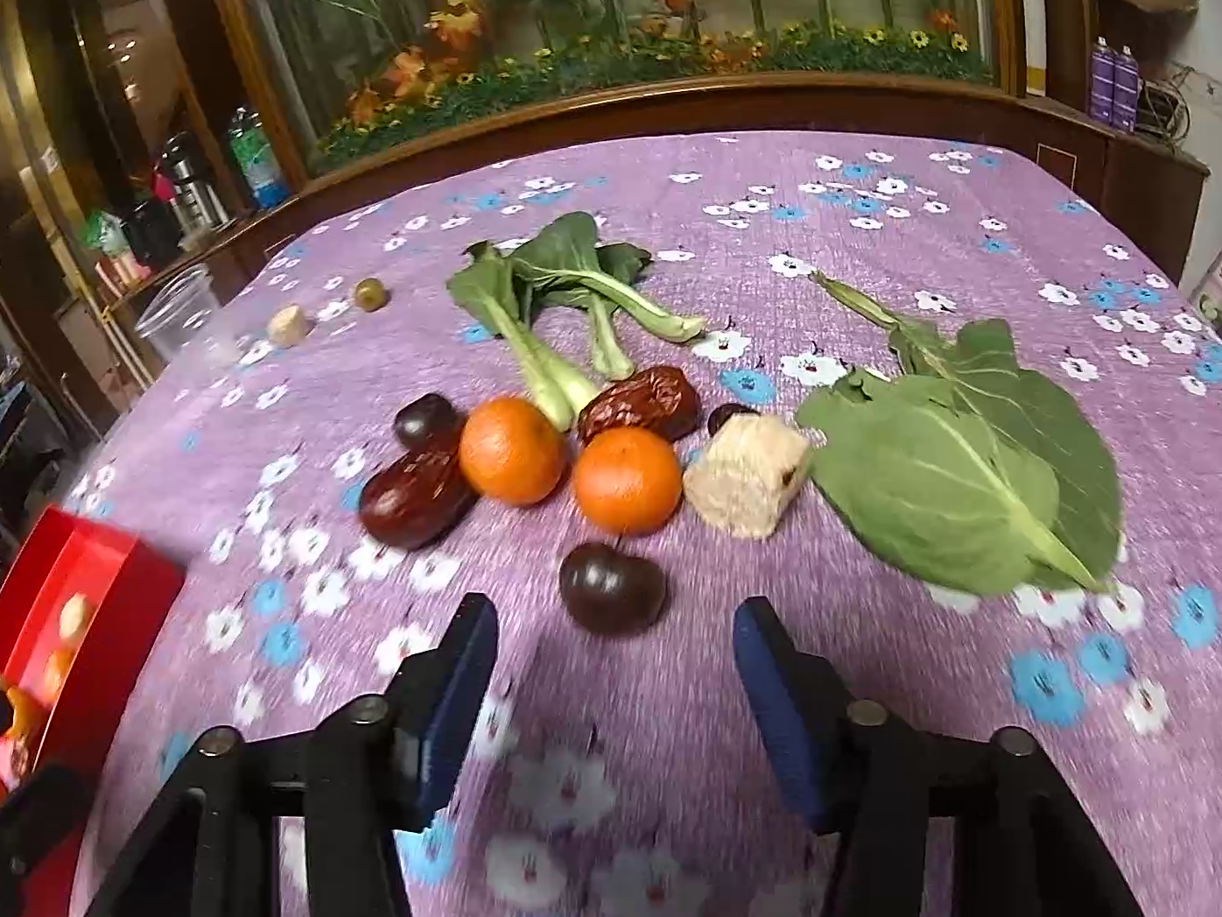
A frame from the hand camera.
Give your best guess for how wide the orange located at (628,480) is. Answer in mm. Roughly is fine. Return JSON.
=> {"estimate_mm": 33}
